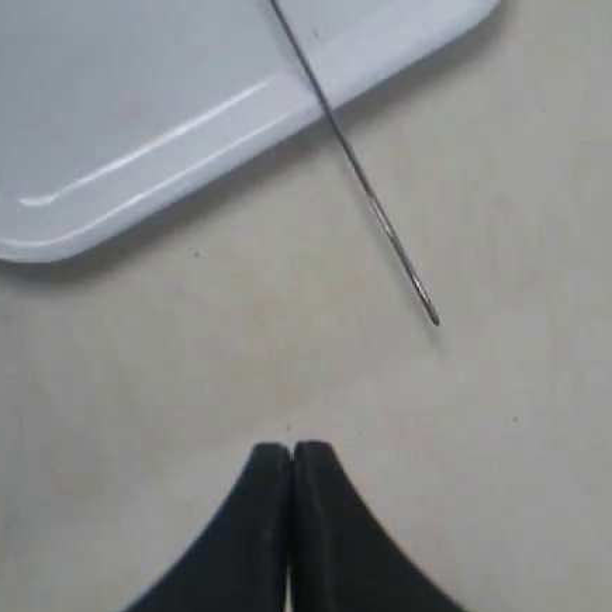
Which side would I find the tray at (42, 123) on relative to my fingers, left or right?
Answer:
Left
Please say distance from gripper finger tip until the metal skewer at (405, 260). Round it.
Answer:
~12 cm
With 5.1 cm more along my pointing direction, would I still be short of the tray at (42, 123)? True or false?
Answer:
True
